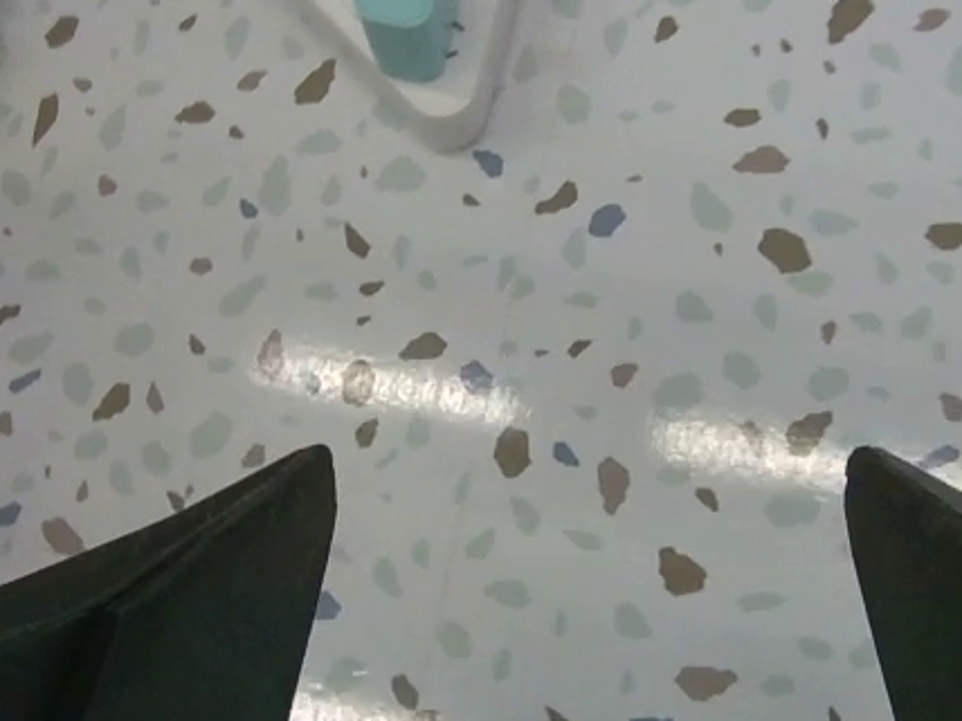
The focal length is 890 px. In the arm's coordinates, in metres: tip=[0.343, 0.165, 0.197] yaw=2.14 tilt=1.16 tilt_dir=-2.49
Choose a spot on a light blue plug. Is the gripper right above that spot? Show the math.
Light blue plug: at (405, 1)
Going straight down, the gripper lands at: (678, 546)
Gap right in the image ≈ -0.084 m
Gap up in the image ≈ 0.179 m
Image right, in the arm's axes = (cos(yaw), sin(yaw)) = (cos(2.14), sin(2.14)) = (-0.539, 0.842)
Image up, in the arm's axes = (-sin(yaw), cos(yaw)) = (-0.842, -0.539)
Move = gap right × image right + gap up × image up = -0.084 × (-0.539, 0.842) + 0.179 × (-0.842, -0.539) = (-0.105, -0.167) m
Goal = tip + move = (0.343, 0.165) + (-0.105, -0.167) = (0.238, -0.002) m
Length of the move = √((-0.105)² + (-0.167)²) = 0.197 m
Lined up (within 0.02 m)? 0.197 ≥ 0.02, so no
